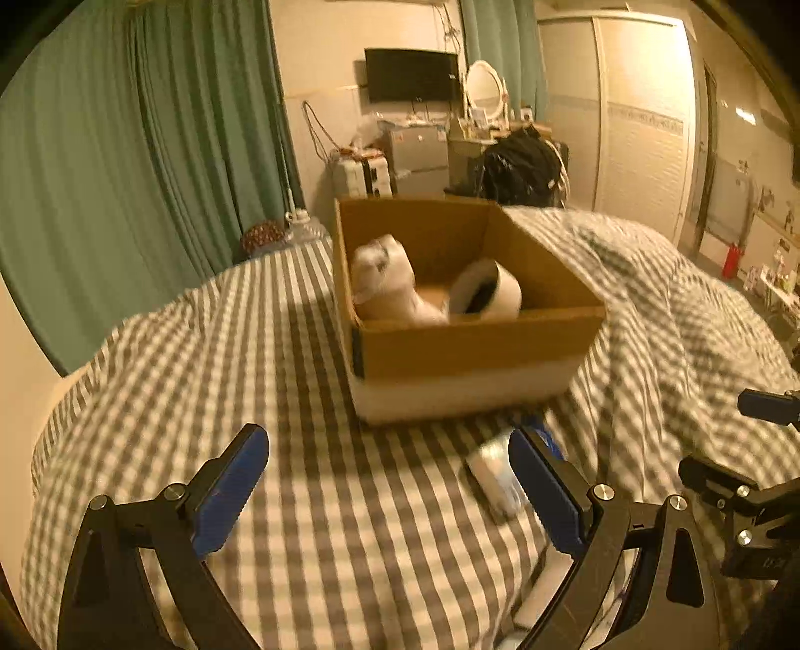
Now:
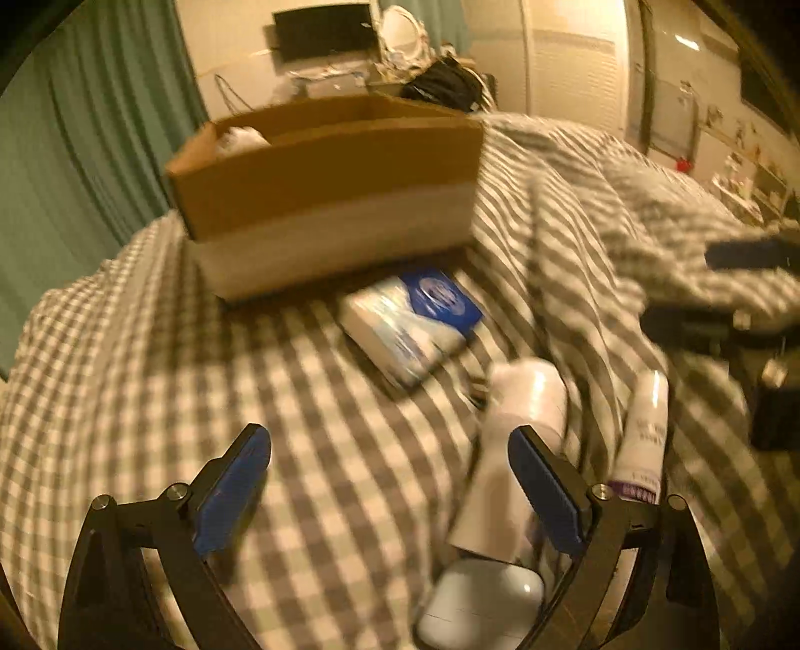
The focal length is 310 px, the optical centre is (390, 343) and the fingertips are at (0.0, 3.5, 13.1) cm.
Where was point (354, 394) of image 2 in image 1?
[470, 518]
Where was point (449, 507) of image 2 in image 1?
[517, 598]
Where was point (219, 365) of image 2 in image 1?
[356, 477]
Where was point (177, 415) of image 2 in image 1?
[324, 521]
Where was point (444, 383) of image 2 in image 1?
[529, 513]
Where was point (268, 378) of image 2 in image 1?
[405, 498]
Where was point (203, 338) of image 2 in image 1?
[339, 447]
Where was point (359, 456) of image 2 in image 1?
[471, 564]
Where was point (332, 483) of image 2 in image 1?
[451, 582]
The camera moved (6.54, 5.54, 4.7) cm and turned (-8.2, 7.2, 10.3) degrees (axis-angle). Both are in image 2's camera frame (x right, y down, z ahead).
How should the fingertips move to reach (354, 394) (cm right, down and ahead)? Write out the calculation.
Same point in image 1: (470, 518)
Lens distortion: too large to triangulate
Estimated depth: about 14.8 cm
Right of the camera = (x - centre x) * depth / focal length = (354 - 390) * 14.8 / 310 = -1.7 cm
Down from the camera = (y - centre y) * depth / focal length = (394 - 343) * 14.8 / 310 = 2.4 cm
Offset = (right, down, depth) - fingertips = (-1.7, 2.4, 14.8) - (0.0, 3.5, 13.1) = (-1.7, -1.1, 1.7) cm
Would the fingertips close on that exact spot? no
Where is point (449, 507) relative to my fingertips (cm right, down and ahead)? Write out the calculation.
Same point in image 1: (517, 598)
Lens distortion: too large to triangulate
Estimated depth: about 11.9 cm
Right of the camera: about 2.6 cm
Down from the camera: about 7.1 cm
Offset = (right, down, depth) - fingertips = (2.6, 7.1, 11.9) - (0.0, 3.5, 13.1) = (2.6, 3.6, -1.2) cm
Would the fingertips close on that exact spot? no
